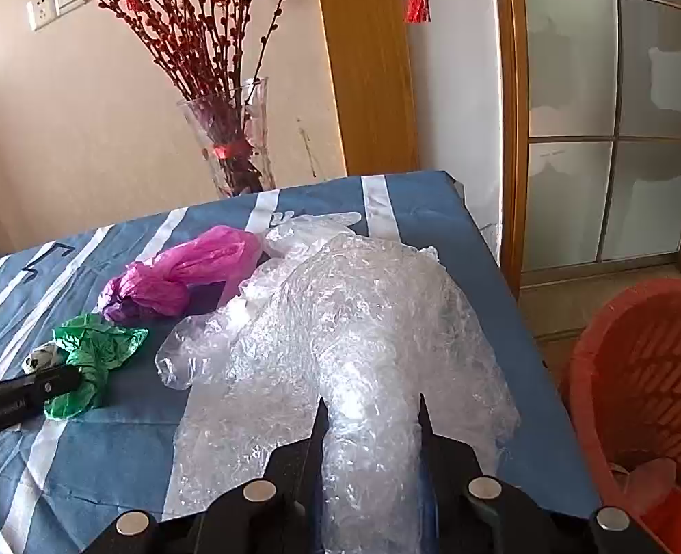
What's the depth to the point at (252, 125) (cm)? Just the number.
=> 56.8
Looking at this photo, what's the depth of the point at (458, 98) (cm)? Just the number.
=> 83.3
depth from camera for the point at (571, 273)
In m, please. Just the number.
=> 1.436
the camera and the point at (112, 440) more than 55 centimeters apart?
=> no
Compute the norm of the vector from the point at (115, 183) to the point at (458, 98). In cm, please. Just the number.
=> 82.8
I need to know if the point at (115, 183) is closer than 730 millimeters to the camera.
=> no
